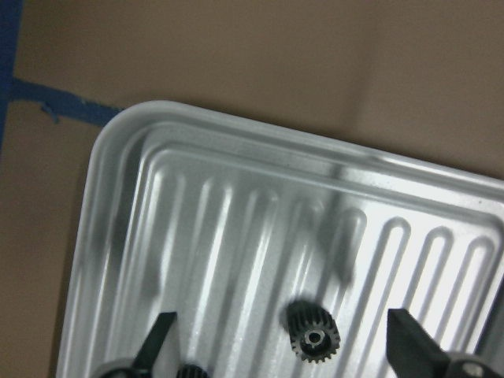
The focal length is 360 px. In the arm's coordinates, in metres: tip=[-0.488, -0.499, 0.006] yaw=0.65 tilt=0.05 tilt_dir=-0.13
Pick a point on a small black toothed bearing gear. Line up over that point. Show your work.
Small black toothed bearing gear: pixel (313, 334)
Going straight down, the gripper lands at: (280, 319)
Gap right in the image ≈ 0.013 m
Gap up in the image ≈ -0.004 m
Image right, in the arm's axes = (cos(yaw), sin(yaw)) = (cos(0.65), sin(0.65)) = (0.796, 0.605)
Image up, in the arm's axes = (-sin(yaw), cos(yaw)) = (-0.605, 0.796)
Move = gap right · image right + gap up · image up = 0.013 · (0.796, 0.605) + (-0.004) · (-0.605, 0.796) = (0.013, 0.005) m
Goal = tip + move = (-0.488, -0.499) + (0.013, 0.005) = (-0.475, -0.494) m
Distance to move = √(0.013² + 0.005²) = 0.014 m
Lined up before the move (within 0.02 m)? 0.014 < 0.02, so yes
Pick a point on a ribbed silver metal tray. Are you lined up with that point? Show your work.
Ribbed silver metal tray: pixel (221, 218)
Going straight down, the gripper lands at: (280, 319)
Gap right in the image ≈ -0.026 m
Gap up in the image ≈ 0.047 m
Image right, in the arm's axes = (cos(yaw), sin(yaw)) = (cos(0.65), sin(0.65)) = (0.796, 0.605)
Image up, in the arm's axes = (-sin(yaw), cos(yaw)) = (-0.605, 0.796)
Move = gap right · image right + gap up · image up = -0.026 · (0.796, 0.605) + 0.047 · (-0.605, 0.796) = (-0.049, 0.022) m
Goal = tip + move = (-0.488, -0.499) + (-0.049, 0.022) = (-0.537, -0.477) m
Distance to move = √((-0.049)² + 0.022²) = 0.054 m
Lined up (within 0.02 m)? 0.054 ≥ 0.02, so no
